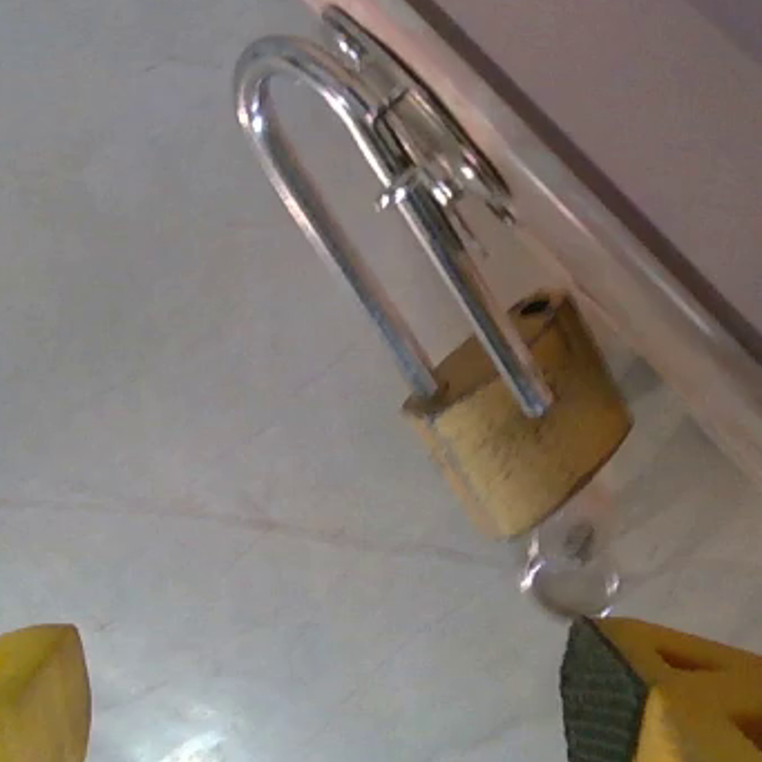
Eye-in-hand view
<question>Is the axis the gripper points along more than 5 cm away from the padlock located at x=515, y=439?</question>
<answer>nope</answer>
<question>Direction to move the key located at x=570, y=575 so it's aligned with the gripper (right/left, image frame)?</question>
<answer>left</answer>
<question>Regarding the picture, is the key located at x=570, y=575 down or up from the padlock located at x=515, y=439?</question>
<answer>down</answer>
